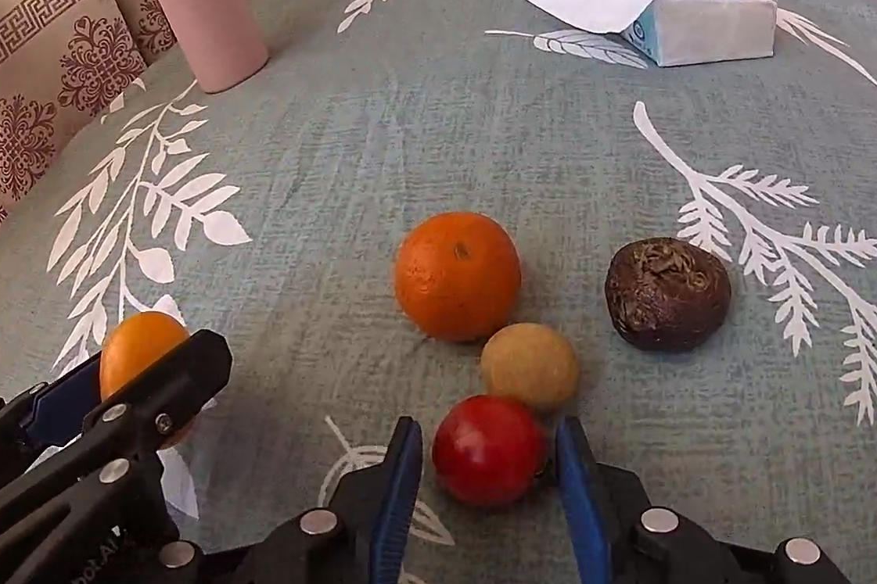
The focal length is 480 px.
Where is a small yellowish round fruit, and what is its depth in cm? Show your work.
Location: (530, 367)
Edges: (484, 347), (578, 382)
Size in the image = √((578 − 484)² + (382 − 347)²) = 100 px
Actual size ≈ 2.7 cm
Depth = focal length × actual size ÷ size in the image = 480 × 2.7 ÷ 100 = 13.0 cm
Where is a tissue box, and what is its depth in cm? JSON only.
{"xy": [713, 23], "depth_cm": 20.9}
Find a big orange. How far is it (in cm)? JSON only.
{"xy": [457, 277], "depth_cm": 13.2}
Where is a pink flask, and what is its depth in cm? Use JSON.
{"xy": [205, 7], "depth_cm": 25.5}
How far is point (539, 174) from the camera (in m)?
0.193
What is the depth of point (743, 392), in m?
0.129
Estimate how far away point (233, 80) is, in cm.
30.8
